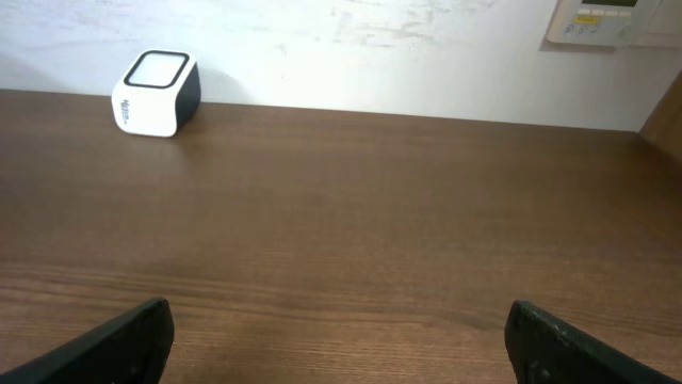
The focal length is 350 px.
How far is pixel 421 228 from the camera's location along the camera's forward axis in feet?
1.223

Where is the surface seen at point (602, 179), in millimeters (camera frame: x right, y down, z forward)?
(378, -16, 489)

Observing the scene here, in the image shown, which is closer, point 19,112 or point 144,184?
point 144,184

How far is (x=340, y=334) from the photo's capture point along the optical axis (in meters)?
0.265

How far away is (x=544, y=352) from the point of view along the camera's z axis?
0.078m

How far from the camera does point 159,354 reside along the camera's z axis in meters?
0.089

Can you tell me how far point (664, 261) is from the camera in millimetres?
359

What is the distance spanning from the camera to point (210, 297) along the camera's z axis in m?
0.284

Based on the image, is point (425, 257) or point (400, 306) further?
point (425, 257)

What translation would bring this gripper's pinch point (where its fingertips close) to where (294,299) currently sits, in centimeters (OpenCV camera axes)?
(-3.6, 5.5, 19.4)

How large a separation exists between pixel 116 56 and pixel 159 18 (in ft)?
0.343

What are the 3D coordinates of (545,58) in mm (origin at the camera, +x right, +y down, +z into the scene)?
(337, -216, 558)

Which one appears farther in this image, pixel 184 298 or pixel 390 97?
pixel 390 97

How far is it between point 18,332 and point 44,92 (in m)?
0.521

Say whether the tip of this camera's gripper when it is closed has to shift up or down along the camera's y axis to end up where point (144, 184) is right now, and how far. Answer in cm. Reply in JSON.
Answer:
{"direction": "up", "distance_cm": 4.3}

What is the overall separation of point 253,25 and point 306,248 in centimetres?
38.7

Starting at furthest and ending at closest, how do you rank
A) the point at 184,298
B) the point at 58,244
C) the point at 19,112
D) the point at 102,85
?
the point at 102,85 > the point at 19,112 > the point at 58,244 > the point at 184,298

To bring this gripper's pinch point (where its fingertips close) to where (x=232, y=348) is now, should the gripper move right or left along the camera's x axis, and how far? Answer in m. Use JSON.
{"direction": "left", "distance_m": 0.076}

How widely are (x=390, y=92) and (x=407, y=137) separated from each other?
99 millimetres

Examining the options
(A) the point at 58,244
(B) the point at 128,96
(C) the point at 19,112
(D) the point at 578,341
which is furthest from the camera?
(C) the point at 19,112

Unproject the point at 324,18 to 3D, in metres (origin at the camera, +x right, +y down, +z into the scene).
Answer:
(-0.021, -0.266, 0.532)

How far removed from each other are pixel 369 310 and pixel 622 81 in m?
0.612

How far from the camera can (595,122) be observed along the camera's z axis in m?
0.622

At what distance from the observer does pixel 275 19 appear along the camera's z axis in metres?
0.534

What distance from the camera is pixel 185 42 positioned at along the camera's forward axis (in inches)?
21.82

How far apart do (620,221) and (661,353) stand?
0.187 meters

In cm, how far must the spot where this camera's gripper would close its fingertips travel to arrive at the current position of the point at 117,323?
5.2
